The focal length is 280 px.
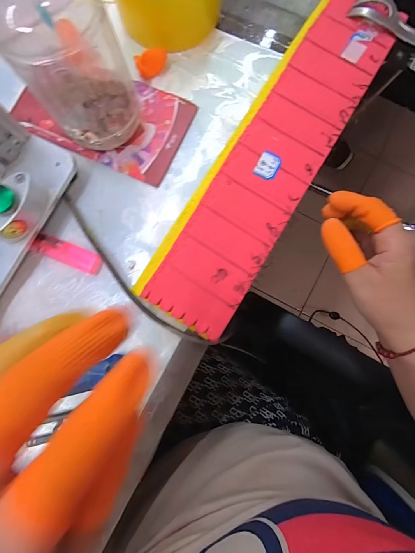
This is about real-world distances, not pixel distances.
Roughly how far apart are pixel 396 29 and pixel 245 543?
0.44m

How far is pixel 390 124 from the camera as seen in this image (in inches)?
34.52

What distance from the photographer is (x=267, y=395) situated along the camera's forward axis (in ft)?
1.27

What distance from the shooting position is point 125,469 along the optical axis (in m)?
0.11

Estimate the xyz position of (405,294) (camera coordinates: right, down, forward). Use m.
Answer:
(0.154, 0.015, 0.211)

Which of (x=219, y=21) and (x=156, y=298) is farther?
(x=219, y=21)

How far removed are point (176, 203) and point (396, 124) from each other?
0.96 m

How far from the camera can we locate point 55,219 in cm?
26.2

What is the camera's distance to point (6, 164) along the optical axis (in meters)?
0.26

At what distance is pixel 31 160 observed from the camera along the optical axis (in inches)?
9.90

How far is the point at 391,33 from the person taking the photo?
0.25 meters

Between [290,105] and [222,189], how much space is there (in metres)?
0.10

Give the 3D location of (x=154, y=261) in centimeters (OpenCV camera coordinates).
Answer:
(-4.6, -1.2, 24.4)

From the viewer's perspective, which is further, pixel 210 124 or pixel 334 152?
pixel 334 152

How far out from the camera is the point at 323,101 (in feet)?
0.81

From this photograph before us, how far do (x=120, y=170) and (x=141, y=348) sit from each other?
170 millimetres

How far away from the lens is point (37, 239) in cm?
25.7

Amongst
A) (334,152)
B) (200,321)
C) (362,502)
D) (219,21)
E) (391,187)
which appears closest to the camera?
(200,321)

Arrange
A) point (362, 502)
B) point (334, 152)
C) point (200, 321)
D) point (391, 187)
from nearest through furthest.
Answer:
point (200, 321) → point (362, 502) → point (334, 152) → point (391, 187)

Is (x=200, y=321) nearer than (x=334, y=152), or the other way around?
(x=200, y=321)

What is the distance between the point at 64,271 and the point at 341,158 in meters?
0.82

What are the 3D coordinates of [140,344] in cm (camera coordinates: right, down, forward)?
(-6.0, 6.2, 25.4)

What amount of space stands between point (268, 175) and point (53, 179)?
0.620 ft
